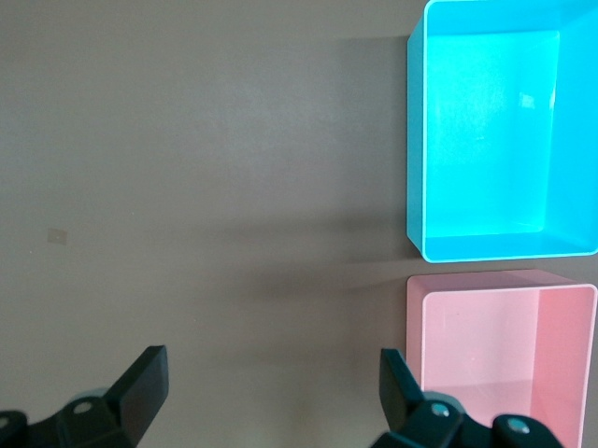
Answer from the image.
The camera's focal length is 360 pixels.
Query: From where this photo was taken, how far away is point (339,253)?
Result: About 57.2 centimetres.
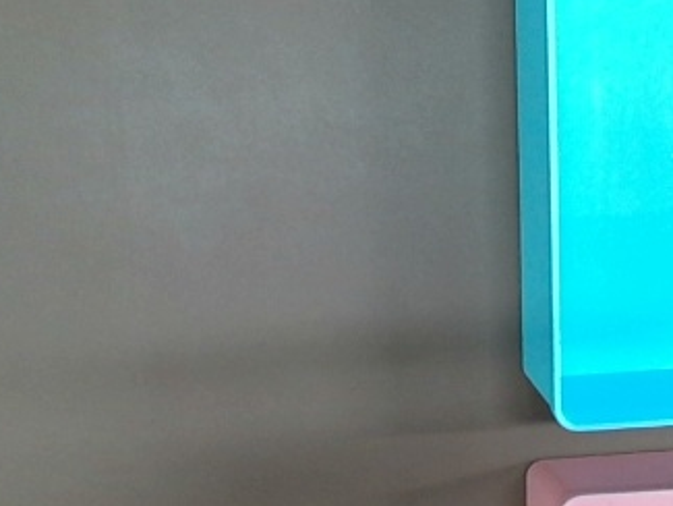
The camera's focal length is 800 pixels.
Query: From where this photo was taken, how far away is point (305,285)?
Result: About 56.2 centimetres.
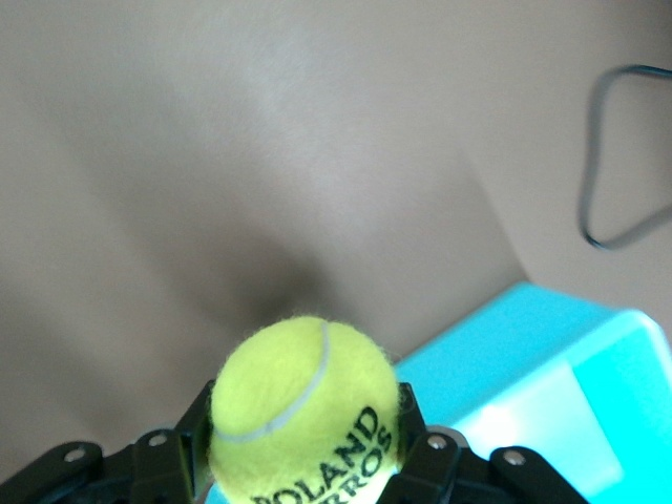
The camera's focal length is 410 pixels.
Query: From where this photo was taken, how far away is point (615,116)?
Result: About 29.4 centimetres.
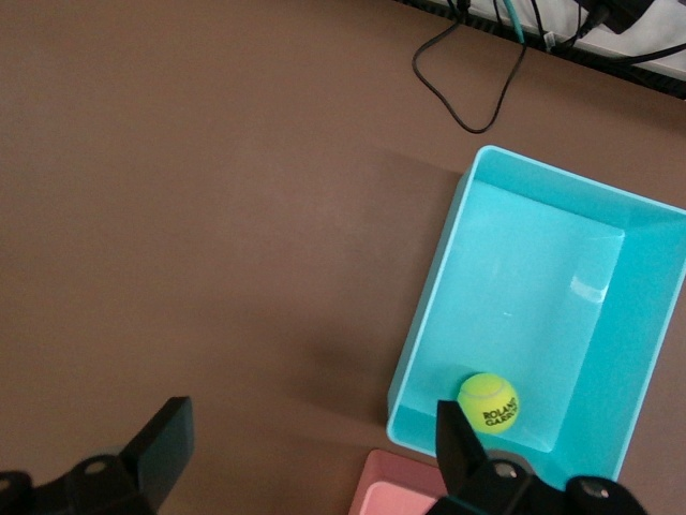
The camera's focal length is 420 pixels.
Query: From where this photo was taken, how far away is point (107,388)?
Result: About 51.9 centimetres.
